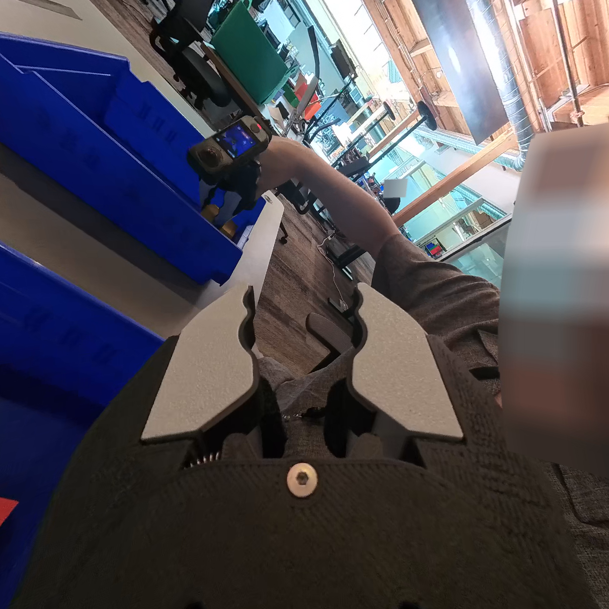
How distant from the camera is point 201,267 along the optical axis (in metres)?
0.37

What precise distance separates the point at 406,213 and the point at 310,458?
4.60 metres

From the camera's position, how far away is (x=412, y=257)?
1.541 ft

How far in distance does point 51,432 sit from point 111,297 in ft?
0.45

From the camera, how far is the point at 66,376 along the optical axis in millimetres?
203

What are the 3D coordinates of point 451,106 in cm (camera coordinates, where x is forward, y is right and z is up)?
(443.4, 255.7, 343.8)

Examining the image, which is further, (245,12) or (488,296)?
(245,12)

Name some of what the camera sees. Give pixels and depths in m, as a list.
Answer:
- pale tabletop (66, 244): 0.276 m

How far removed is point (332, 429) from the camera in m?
0.35

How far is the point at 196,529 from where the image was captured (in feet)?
0.14

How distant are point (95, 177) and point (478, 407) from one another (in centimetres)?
40.2

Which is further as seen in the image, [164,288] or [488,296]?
[488,296]

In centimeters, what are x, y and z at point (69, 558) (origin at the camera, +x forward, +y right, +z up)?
(4.3, -4.0, -4.3)

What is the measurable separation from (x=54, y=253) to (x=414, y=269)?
0.49 metres

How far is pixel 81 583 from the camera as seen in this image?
3.8cm

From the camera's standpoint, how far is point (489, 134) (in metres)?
3.68

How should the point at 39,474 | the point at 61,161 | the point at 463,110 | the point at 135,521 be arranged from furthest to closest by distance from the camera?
the point at 463,110 → the point at 61,161 → the point at 39,474 → the point at 135,521

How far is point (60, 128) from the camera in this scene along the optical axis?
0.26 m
